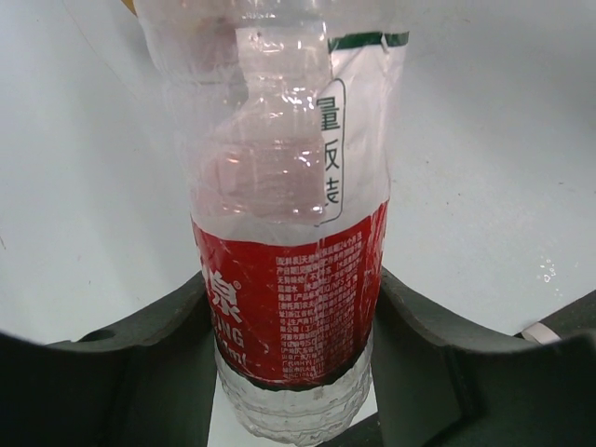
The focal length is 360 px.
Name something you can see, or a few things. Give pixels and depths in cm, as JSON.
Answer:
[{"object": "red-and-white label", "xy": [290, 308], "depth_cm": 8.7}]

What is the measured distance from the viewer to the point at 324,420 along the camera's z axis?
0.11 m

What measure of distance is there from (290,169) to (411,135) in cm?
24.5

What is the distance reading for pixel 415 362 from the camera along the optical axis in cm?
7.8

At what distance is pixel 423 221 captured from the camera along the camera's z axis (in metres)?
0.28

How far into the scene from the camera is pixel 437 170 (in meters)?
0.28

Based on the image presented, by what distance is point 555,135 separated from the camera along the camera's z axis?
267mm

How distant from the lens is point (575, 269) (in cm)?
25.2

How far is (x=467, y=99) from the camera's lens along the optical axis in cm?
28.6

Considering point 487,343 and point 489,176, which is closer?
point 487,343

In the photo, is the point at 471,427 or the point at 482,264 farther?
the point at 482,264

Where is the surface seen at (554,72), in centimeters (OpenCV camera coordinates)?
(19.2, -11.7, 27.3)

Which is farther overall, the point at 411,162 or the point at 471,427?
the point at 411,162

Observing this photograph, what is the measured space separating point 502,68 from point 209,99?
29.0 cm

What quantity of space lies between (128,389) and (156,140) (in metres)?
0.33

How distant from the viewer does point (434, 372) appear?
67 millimetres

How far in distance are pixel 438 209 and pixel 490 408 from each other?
9.54 inches

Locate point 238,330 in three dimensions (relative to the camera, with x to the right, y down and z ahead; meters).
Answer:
(-0.016, 0.026, 0.092)
